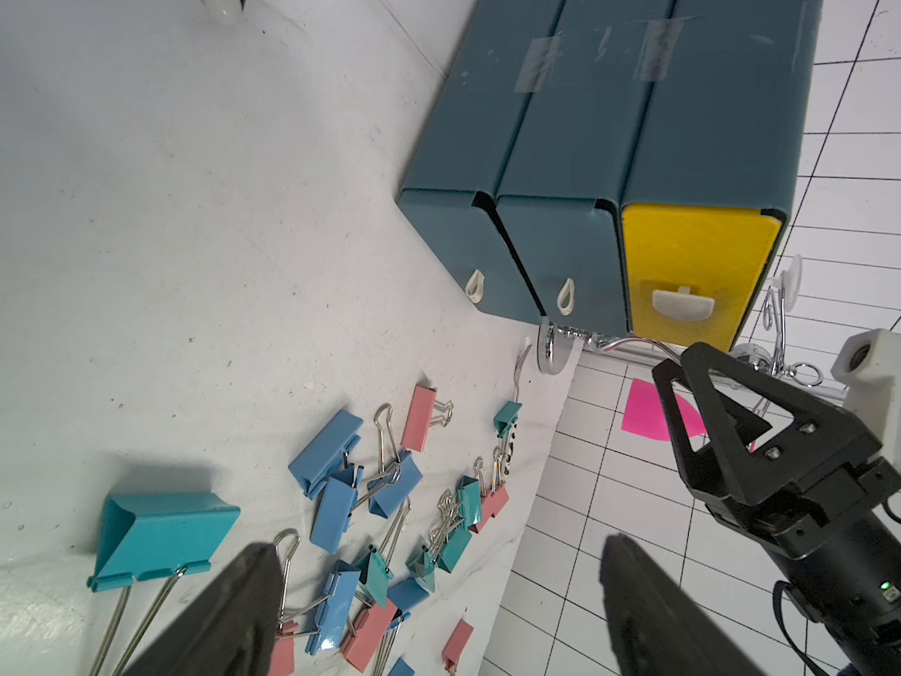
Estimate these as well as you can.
### distance gripper fingertips→the blue clip at [320, 458]? Reply in plain English.
19.6 cm.

